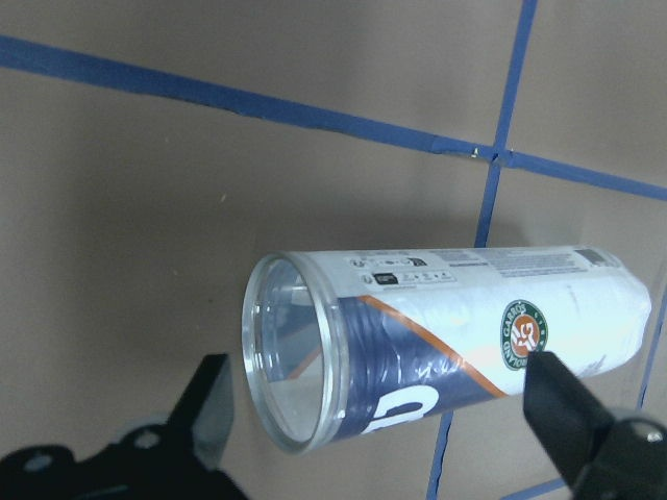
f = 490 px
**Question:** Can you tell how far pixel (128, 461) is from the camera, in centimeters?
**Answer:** 9.3 cm

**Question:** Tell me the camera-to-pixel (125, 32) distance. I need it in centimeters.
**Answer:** 17.6 cm

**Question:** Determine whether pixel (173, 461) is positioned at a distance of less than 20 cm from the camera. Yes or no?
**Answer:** Yes

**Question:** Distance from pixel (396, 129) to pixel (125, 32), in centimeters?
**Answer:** 12.7 cm

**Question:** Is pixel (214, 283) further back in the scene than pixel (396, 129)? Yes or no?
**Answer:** No

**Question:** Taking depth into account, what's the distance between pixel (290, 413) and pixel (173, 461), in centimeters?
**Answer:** 11.1 cm

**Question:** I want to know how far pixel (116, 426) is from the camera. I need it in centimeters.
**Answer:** 20.1 cm

